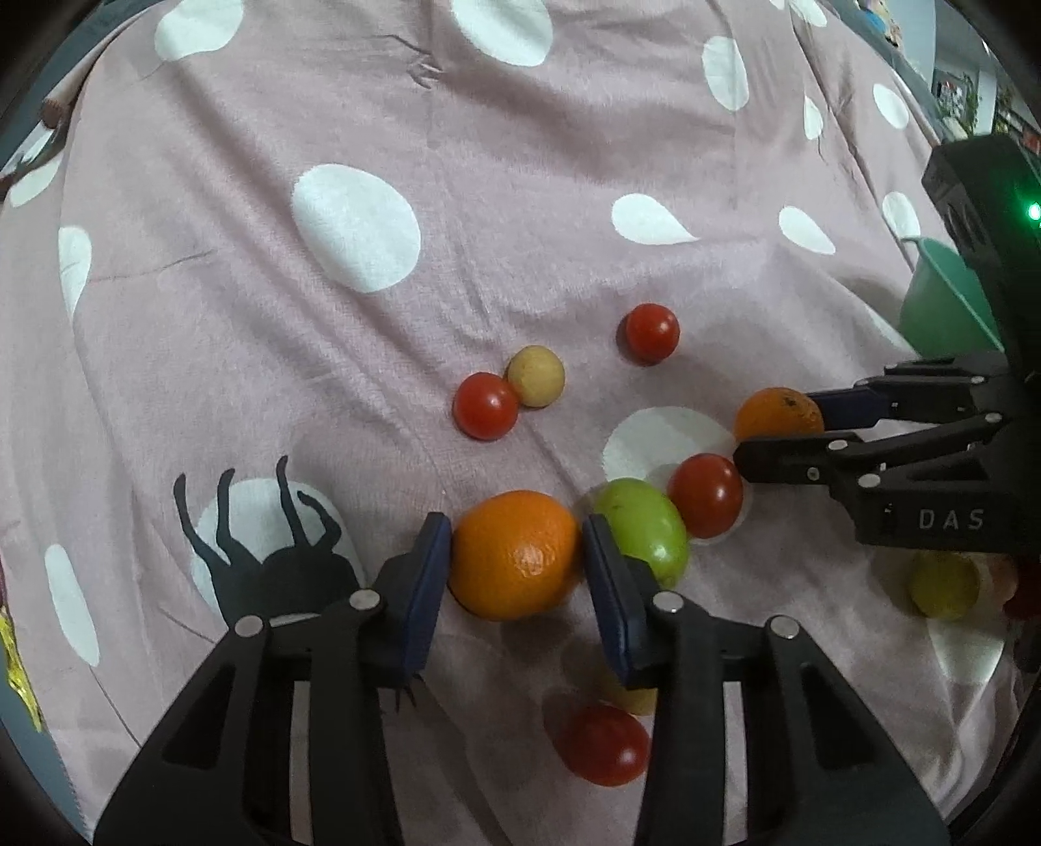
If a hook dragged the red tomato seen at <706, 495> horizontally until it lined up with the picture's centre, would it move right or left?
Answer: left
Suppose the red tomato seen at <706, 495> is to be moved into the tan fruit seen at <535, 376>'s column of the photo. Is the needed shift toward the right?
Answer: no
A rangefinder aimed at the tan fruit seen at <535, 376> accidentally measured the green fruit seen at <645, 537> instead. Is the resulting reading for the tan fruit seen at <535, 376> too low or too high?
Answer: too low
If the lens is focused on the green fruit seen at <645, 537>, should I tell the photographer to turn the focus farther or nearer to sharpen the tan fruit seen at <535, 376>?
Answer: farther
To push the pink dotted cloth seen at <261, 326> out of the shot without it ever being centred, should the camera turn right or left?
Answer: right
